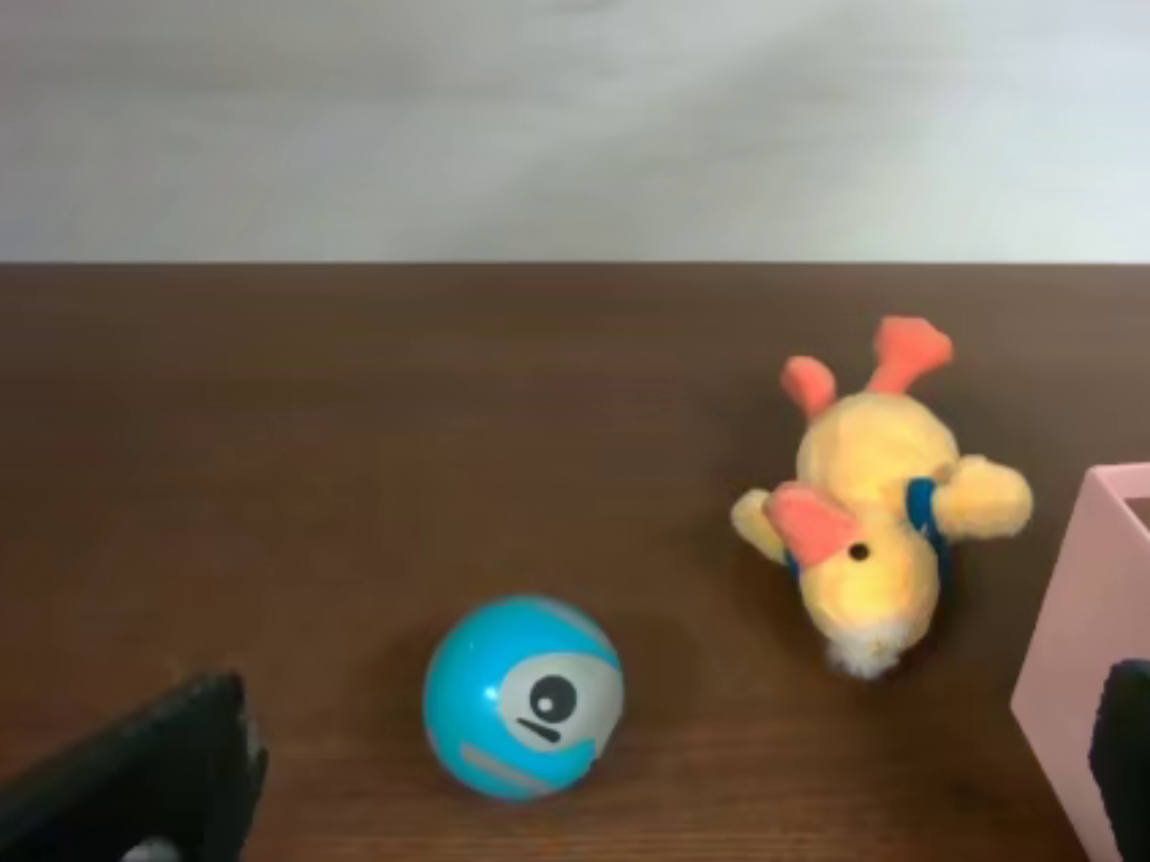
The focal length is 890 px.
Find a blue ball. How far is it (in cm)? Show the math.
Pixel: (523, 689)
Edge pixels: (523, 596), (523, 798)
Size in the image = 798 - 596 = 202 px
Actual size ≈ 5.5 cm
Depth = focal length × actual size / size in the image = 890 × 5.5 / 202 = 24.2 cm
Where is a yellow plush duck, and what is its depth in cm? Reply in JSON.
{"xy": [890, 496], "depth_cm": 32.7}
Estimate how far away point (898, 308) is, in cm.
56.9
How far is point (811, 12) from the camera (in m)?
0.542
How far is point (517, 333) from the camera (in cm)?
52.6
